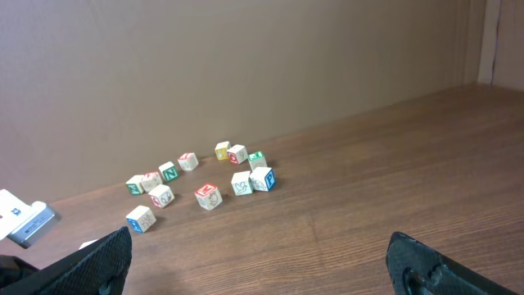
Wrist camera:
If the picture were rotated 90 degrees clockwise, would the white-and-green cube at [257, 158] appear above or below the airplane cube at [141, 218]?
=> below
For a narrow frame that holds only half the photo, left or right, which half should go in so the airplane cube at [141, 218] is included?
=> left
